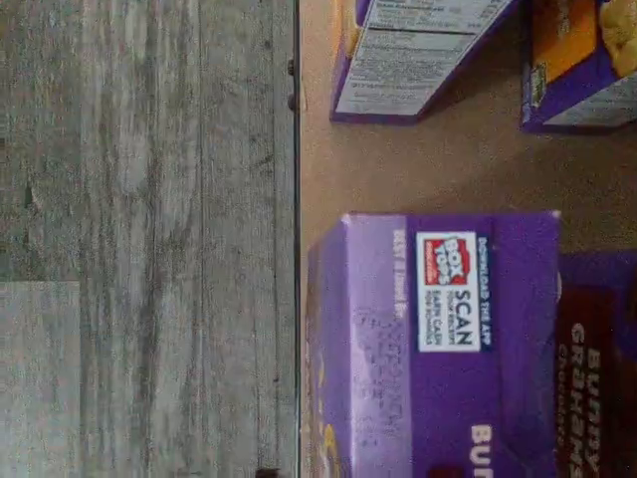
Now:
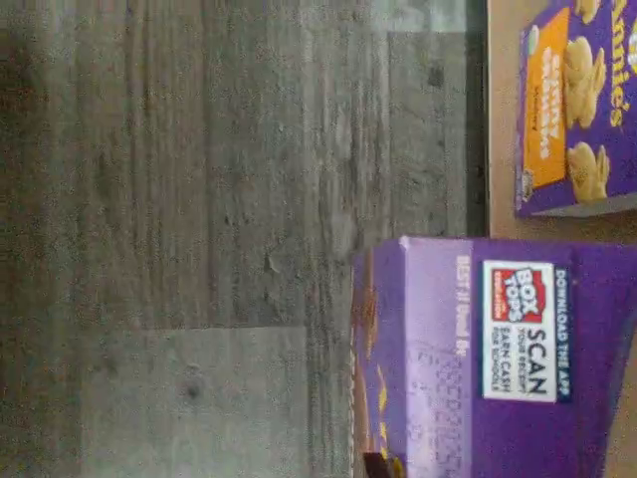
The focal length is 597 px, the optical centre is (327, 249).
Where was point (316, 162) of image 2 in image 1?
[97, 66]
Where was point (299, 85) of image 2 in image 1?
out of view
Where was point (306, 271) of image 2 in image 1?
[81, 208]
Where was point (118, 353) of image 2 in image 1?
out of view
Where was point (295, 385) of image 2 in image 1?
[63, 358]
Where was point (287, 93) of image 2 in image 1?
out of view
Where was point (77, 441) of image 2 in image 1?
out of view
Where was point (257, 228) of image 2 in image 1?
[16, 150]
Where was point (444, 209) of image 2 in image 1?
[269, 132]
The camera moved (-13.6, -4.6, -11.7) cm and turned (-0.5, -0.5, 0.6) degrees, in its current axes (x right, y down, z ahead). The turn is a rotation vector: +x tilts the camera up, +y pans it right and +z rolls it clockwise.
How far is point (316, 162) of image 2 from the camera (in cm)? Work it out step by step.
Same point in image 1: (97, 66)
Lens distortion: small
Without the rotation = (97, 66) rotated by (0.5, 0.5, -0.6) degrees = (100, 63)
Parallax in x = 100 - 316 = -216 px
Pixels from centre = 100 - 327 = -227 px
Depth = (focal length * move right - pixels from centre * move ahead) / parallax = (597 * (-13.6) - (-227) * (-11.7)) / (-216) = (-8119.2 - 2655.9) / (-216) = -10775.1 / (-216) = 49.9 cm
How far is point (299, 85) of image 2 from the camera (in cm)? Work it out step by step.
Same point in image 1: out of view, so can't triangulate
Depth by eye ~ 50.7 cm
